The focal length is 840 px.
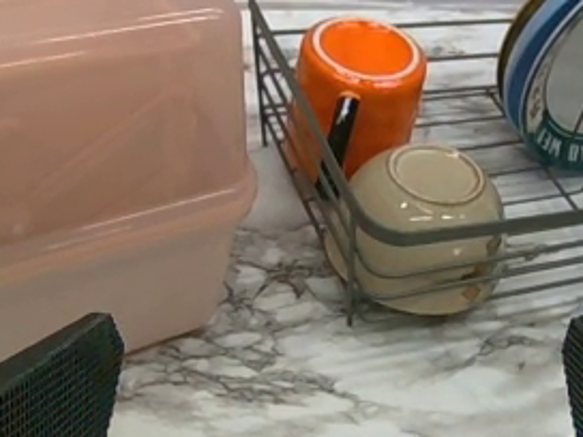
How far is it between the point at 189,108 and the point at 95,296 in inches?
4.22

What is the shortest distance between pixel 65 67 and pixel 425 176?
224mm

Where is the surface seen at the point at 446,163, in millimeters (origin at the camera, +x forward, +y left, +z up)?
(498, -94, 33)

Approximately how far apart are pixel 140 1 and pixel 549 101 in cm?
33.6

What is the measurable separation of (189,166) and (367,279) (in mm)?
137

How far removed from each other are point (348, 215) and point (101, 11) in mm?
190

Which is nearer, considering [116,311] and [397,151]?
[116,311]

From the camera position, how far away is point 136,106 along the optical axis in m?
0.365

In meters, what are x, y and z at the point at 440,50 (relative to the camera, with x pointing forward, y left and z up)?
(0.756, -0.136, 0.153)

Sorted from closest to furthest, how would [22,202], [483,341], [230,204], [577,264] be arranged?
[22,202], [230,204], [483,341], [577,264]

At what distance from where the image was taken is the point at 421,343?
0.507 meters

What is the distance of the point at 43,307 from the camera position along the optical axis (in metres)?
0.404

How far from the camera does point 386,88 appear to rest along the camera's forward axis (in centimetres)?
51.3

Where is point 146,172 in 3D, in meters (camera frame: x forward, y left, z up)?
(0.386, 0.064, 0.021)

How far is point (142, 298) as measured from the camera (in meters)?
0.439

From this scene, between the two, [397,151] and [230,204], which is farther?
[397,151]

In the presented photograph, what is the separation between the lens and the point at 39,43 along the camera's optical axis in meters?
0.334

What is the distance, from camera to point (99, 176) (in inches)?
14.76

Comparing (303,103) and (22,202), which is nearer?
(22,202)

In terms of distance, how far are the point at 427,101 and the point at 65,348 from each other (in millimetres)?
591

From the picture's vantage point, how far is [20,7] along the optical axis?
341mm

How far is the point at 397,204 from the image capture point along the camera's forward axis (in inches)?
18.50

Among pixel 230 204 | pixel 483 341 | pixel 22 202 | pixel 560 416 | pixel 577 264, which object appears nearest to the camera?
pixel 22 202
